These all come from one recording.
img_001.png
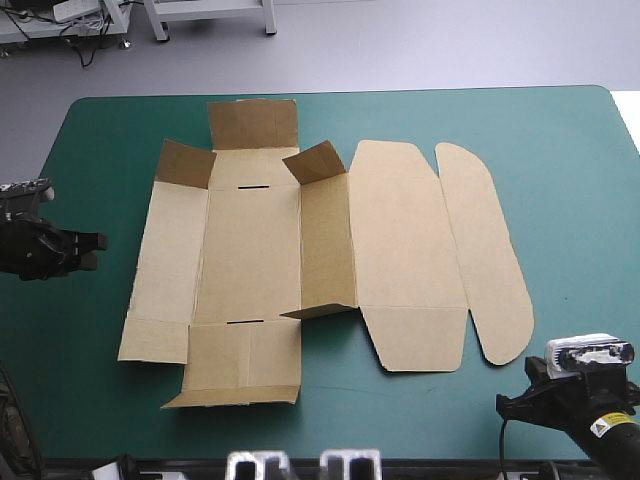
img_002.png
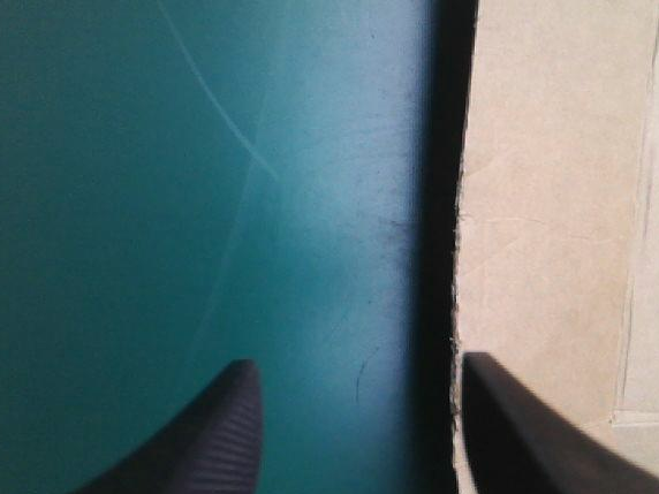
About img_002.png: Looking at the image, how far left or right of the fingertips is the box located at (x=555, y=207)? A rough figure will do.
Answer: 9 centimetres to the right
